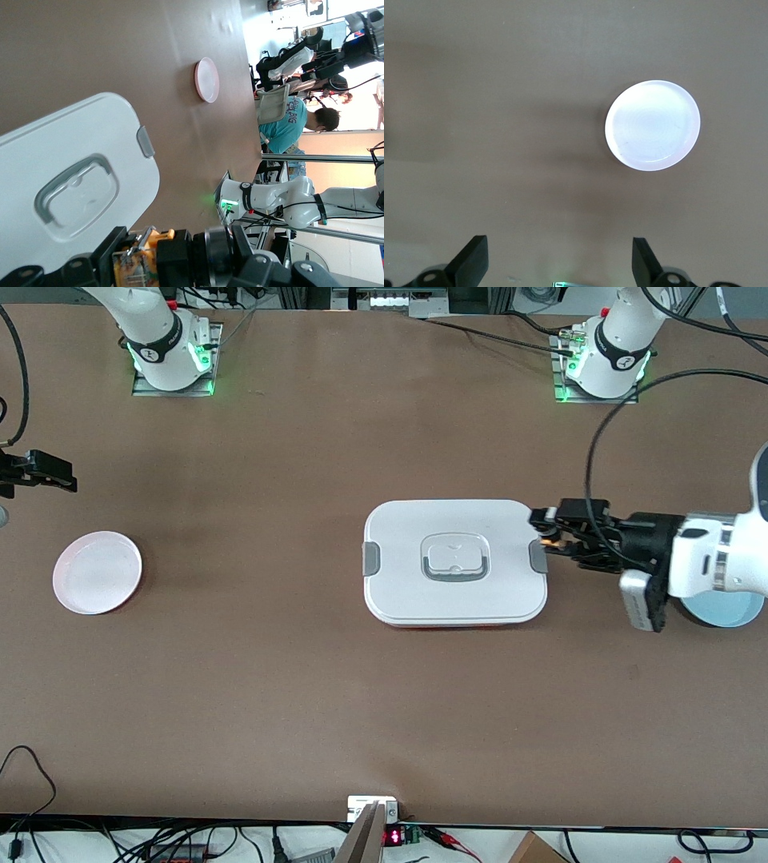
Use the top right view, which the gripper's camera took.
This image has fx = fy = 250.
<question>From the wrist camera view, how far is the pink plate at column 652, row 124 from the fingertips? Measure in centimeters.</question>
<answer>roughly 39.1 centimeters</answer>
